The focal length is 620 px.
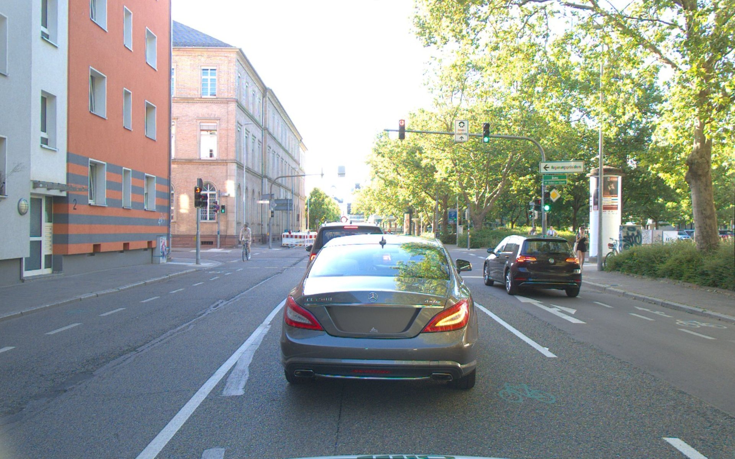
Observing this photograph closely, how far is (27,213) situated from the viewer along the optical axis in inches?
606

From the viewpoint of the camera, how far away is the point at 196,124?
44.1 metres

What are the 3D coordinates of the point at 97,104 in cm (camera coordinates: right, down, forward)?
(-910, -380, 2038)

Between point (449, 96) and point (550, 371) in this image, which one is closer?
point (550, 371)

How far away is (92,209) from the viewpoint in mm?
19314

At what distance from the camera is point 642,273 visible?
1964 cm

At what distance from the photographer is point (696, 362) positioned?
7.46 m

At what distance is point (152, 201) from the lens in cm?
2544

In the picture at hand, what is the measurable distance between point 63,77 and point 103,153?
3.15 m

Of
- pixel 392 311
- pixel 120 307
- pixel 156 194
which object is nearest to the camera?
pixel 392 311

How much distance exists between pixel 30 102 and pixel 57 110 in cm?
164

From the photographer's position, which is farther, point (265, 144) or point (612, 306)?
point (265, 144)

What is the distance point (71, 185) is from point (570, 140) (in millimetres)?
36760

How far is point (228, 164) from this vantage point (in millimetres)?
44038

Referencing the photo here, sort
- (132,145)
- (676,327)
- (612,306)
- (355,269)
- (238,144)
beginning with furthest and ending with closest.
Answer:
(238,144) > (132,145) > (612,306) > (676,327) > (355,269)

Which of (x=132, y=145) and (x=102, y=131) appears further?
(x=132, y=145)

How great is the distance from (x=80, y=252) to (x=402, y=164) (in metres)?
54.8

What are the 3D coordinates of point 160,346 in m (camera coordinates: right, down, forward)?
(-2.85, 1.54, 8.24)

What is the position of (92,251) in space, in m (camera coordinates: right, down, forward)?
(-8.79, 0.76, 19.37)

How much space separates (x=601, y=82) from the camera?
2015 cm

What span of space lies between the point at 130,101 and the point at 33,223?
7.82 m

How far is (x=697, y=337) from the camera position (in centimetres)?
936

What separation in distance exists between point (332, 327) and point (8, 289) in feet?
40.5
